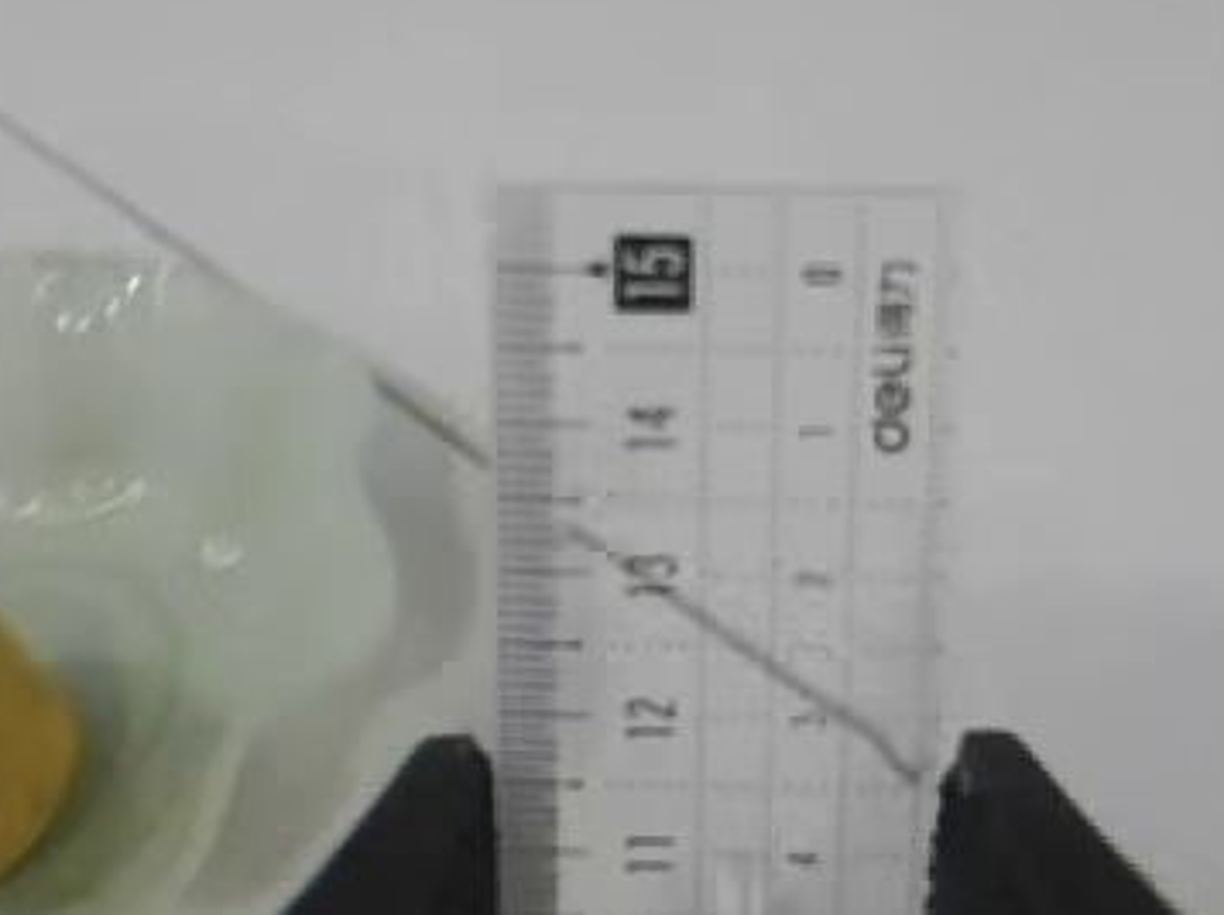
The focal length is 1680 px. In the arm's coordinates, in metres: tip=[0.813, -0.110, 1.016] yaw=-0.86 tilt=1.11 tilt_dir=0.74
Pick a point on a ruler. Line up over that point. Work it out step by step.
Ruler: at (718, 669)
Spot straight below the gripper: (707, 785)
Error right in the image ≈ 0.001 m
Error up in the image ≈ 0.003 m
Image right, in the arm's axes = (cos(yaw), sin(yaw)) = (cos(-0.86), sin(-0.86)) = (0.652, -0.758)
Image up, in the arm's axes = (-sin(yaw), cos(yaw)) = (0.758, 0.652)
Move = error right * image right + error up * image up = 0.001 * (0.652, -0.758) + 0.003 * (0.758, 0.652) = (0.003, 0.001) m
Goal = tip + move = (0.813, -0.110) + (0.003, 0.001) = (0.816, -0.109) m
Length of the move = sqrt(0.003^2 + 0.001^2) = 0.003 m
Lined up already (within 0.02 m)? 0.003 < 0.02, so yes
